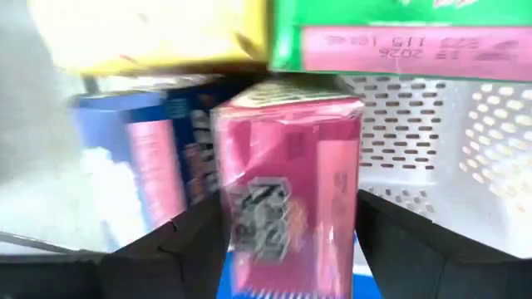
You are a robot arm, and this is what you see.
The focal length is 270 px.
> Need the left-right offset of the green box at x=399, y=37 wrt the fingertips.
Right: 1.9 centimetres.
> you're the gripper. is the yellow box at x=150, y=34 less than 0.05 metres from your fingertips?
No.
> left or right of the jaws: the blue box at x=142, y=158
Left.
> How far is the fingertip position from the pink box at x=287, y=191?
Around 3.3 centimetres.
